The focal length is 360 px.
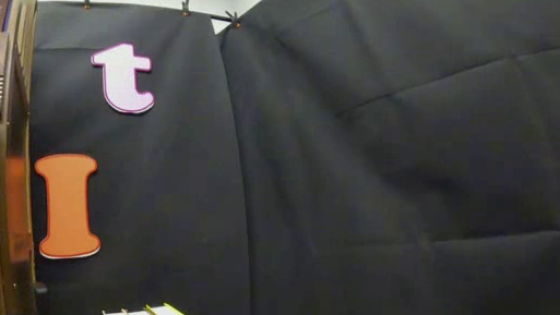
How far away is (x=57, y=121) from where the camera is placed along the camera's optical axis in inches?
35.77

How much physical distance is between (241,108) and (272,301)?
80.4 centimetres

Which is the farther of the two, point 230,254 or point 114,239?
point 230,254

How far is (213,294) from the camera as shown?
104.3cm

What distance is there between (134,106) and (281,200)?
597 millimetres

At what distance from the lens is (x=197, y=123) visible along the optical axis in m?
1.208

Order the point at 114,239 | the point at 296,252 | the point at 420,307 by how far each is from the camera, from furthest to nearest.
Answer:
the point at 296,252
the point at 114,239
the point at 420,307

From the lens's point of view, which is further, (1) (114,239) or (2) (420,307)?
(1) (114,239)

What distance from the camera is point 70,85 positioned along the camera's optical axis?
0.973 meters

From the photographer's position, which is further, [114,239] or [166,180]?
[166,180]

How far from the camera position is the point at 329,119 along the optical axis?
3.456 feet

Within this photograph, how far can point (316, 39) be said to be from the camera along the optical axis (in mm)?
1118

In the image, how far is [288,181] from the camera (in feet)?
3.725

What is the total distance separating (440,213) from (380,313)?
0.319 m

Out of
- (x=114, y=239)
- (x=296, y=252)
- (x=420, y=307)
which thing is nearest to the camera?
(x=420, y=307)

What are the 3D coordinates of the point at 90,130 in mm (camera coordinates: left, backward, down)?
(574, -966, -116)

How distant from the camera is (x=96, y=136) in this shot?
97.3 cm

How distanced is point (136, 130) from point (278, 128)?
475 mm

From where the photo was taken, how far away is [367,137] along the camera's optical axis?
94.5cm

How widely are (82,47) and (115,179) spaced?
0.576m

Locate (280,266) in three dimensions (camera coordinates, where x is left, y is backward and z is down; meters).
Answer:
(-0.013, -1.086, 0.392)

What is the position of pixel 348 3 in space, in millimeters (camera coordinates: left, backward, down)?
(-267, -1014, -551)

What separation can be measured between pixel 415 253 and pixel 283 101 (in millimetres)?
697
